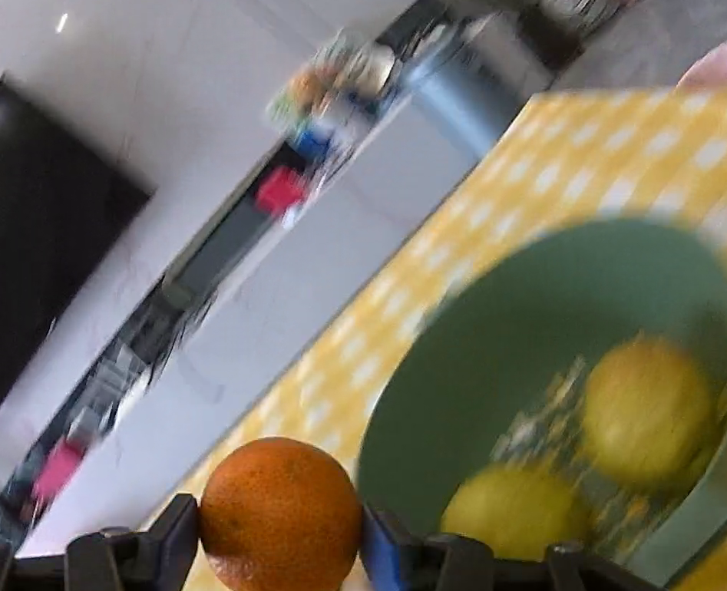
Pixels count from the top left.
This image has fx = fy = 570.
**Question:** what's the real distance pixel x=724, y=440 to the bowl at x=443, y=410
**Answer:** 0.18m

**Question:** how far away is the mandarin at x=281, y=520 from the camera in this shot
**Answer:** 0.12m

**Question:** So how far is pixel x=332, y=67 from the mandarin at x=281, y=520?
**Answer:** 1.93m

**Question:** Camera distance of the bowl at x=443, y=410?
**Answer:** 0.31m

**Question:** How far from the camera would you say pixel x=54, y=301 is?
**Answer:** 1.82m

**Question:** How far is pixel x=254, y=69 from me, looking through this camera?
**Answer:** 1.86m

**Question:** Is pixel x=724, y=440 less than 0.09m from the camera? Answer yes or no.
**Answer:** no

